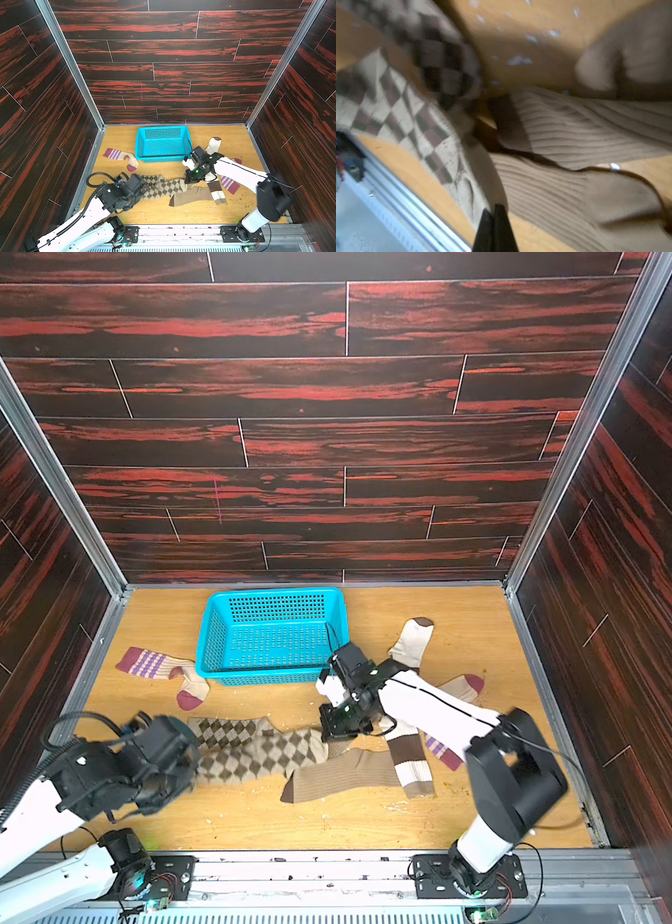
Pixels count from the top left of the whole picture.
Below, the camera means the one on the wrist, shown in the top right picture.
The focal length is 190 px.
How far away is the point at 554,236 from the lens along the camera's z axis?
0.19 metres

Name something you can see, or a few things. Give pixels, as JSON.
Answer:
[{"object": "ribbed tan sock", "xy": [612, 130]}]

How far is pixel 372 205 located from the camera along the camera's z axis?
0.35 metres

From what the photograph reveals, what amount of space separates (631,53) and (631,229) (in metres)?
0.12

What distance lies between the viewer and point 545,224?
0.628ft

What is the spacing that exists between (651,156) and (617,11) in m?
0.09

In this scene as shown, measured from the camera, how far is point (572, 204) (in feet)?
0.56

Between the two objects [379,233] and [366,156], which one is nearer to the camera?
[366,156]

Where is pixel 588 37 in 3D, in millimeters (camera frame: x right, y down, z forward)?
(54, -53, 125)

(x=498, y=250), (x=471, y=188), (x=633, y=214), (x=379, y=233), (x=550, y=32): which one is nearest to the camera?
(x=498, y=250)

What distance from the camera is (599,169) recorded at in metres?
0.16

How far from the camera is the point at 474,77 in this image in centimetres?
16.6

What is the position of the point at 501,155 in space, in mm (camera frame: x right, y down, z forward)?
(-3, 24, 180)

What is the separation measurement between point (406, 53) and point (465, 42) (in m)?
0.08

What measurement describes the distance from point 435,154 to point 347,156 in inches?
10.97

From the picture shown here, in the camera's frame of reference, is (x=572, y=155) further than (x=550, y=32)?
Yes

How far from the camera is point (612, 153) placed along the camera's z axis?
0.14 meters

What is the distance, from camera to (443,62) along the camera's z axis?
0.17 m
